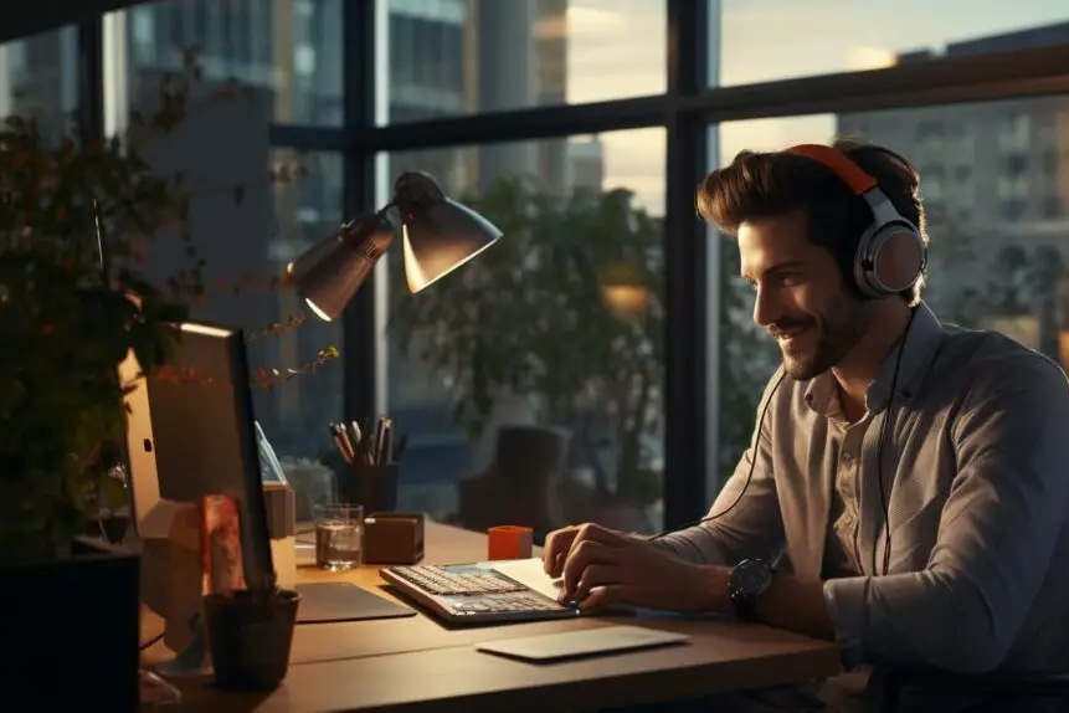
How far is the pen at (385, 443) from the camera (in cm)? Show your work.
Opposite edges: (387, 416), (383, 464)
Actual size parallel to the image plane ≈ 8.8 cm
Apparent size = √((387 - 383)² + (464 - 416)²) = 48 px
Focal length ≈ 1630 px
Depth = focal length × actual size / apparent size = 1630 × 8.8 / 48 = 298.8 cm
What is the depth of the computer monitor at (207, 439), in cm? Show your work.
Opposite edges: (217, 326), (251, 588)
Actual size parallel to the image plane ≈ 28.5 cm
Apparent size = √((251 - 217)² + (588 - 326)²) = 264 px
Depth = focal length × actual size / apparent size = 1630 × 28.5 / 264 = 176.0 cm
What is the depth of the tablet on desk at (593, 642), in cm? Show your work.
Opposite edges: (493, 655), (678, 633)
Actual size parallel to the image plane ≈ 21.7 cm
Apparent size = √((678 - 493)² + (655 - 633)²) = 186 px
Depth = focal length × actual size / apparent size = 1630 × 21.7 / 186 = 190.2 cm
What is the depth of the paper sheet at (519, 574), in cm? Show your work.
Opposite edges: (488, 561), (561, 599)
Actual size parallel to the image plane ≈ 11.8 cm
Apparent size = √((561 - 488)² + (599 - 561)²) = 82 px
Depth = focal length × actual size / apparent size = 1630 × 11.8 / 82 = 234.6 cm
